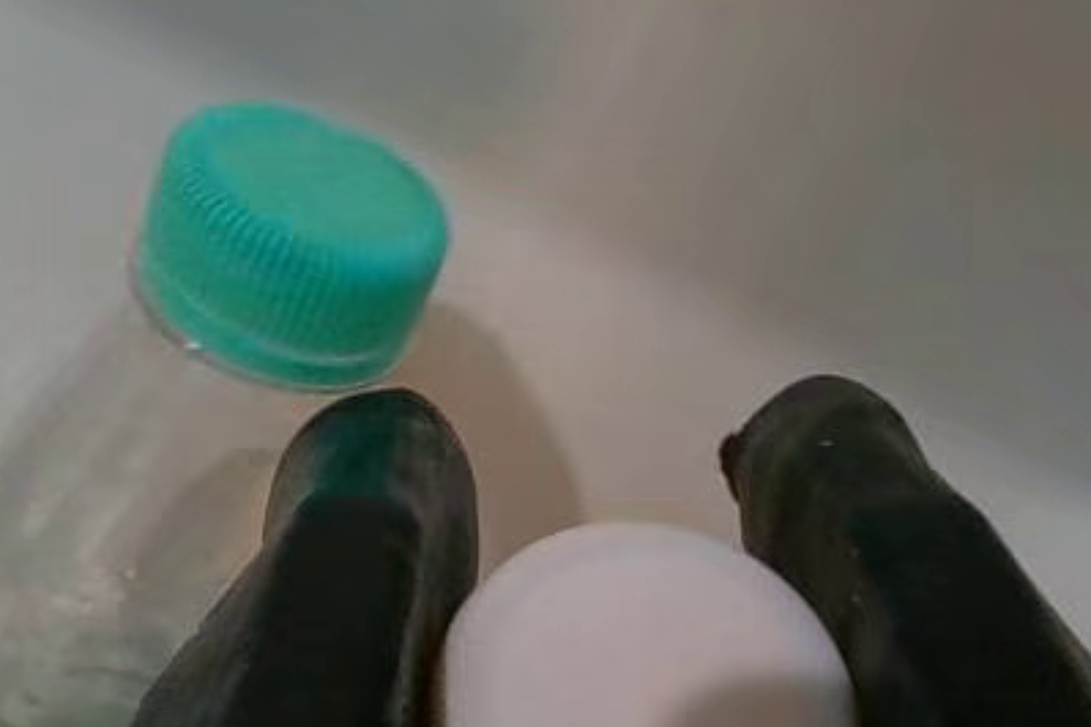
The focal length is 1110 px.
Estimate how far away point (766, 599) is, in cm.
7.5
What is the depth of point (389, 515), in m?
0.078
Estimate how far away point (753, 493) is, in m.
0.095
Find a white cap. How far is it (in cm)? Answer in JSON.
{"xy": [649, 720], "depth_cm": 6.8}
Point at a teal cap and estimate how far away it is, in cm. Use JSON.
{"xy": [296, 241], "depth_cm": 10.1}
